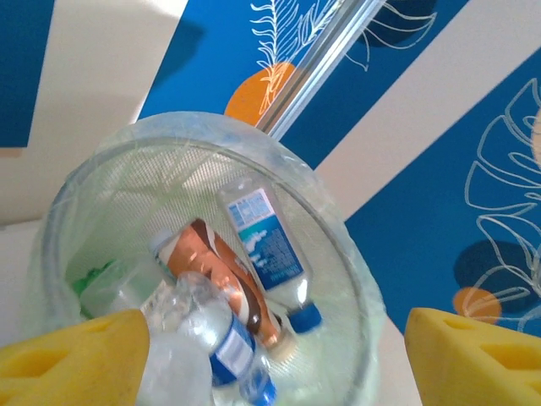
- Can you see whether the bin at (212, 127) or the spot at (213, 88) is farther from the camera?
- The spot at (213, 88) is further.
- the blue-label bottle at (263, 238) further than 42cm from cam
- No
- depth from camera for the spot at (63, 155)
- 43.2cm, roughly.
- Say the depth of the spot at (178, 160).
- Roughly 31.5cm.
